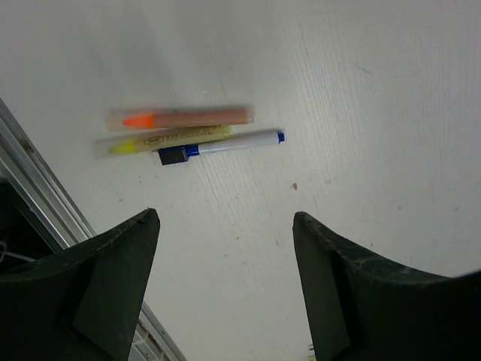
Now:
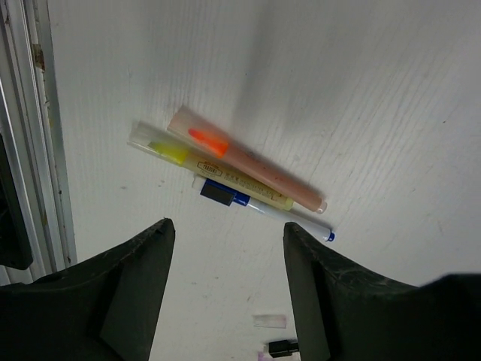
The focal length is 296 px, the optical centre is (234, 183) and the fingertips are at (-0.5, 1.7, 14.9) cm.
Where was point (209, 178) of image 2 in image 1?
[159, 148]
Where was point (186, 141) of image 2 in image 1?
[127, 131]
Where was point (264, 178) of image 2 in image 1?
[193, 122]
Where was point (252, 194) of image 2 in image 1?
[195, 140]
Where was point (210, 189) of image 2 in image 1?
[165, 156]
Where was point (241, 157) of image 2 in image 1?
[166, 116]
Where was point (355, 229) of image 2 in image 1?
[298, 117]
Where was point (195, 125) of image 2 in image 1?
[125, 116]
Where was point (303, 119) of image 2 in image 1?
[185, 60]
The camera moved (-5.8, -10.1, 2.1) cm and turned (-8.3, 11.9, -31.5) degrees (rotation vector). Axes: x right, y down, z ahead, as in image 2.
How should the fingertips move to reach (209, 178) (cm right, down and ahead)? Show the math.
In image 1: (159, 148)
Lens distortion: small
With the camera's turn undone = (159, 148) rotated by (8.3, -11.9, 31.5) degrees = (134, 45)
Disparity in y = 45 - 178 = -133 px
Pixels from centre = 45 - 183 = -138 px
Depth = (focal length * move down - pixels from centre * move ahead) / disparity = (296 * (-10.1) - (-138) * 2.1) / (-133) = (-2989.6 - (-289.8)) / (-133) = -2699.8 / (-133) = 20.3 cm
Right of the camera = (x - centre x) * depth / focal length = (209 - 234) * 20.3 / 296 = -1.7 cm
Down from the camera = (y - centre y) * depth / focal length = (178 - 183) * 20.3 / 296 = -0.3 cm
Offset = (right, down, depth) - fingertips = (-1.7, -0.3, 20.3) - (-0.5, 1.7, 14.9) = (-1.2, -2.0, 5.4) cm
Between the fingers? no
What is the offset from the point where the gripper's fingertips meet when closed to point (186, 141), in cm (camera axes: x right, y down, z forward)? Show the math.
In image 1: (127, 131)
Lens distortion: small
With the camera's turn undone = (127, 131) rotated by (8.3, -11.9, 31.5) degrees = (110, 6)
Disparity in y = 6 - 141 = -135 px
Pixels from centre = 6 - 183 = -177 px
Depth = (focal length * move down - pixels from centre * move ahead) / disparity = (296 * (-10.1) - (-177) * 2.1) / (-135) = (-2989.6 - (-371.7)) / (-135) = -2617.9 / (-135) = 19.4 cm
Right of the camera = (x - centre x) * depth / focal length = (186 - 234) * 19.4 / 296 = -3.1 cm
Down from the camera = (y - centre y) * depth / focal length = (141 - 183) * 19.4 / 296 = -2.8 cm
Offset = (right, down, depth) - fingertips = (-3.1, -2.8, 19.4) - (-0.5, 1.7, 14.9) = (-2.6, -4.5, 4.5) cm
Between the fingers? no
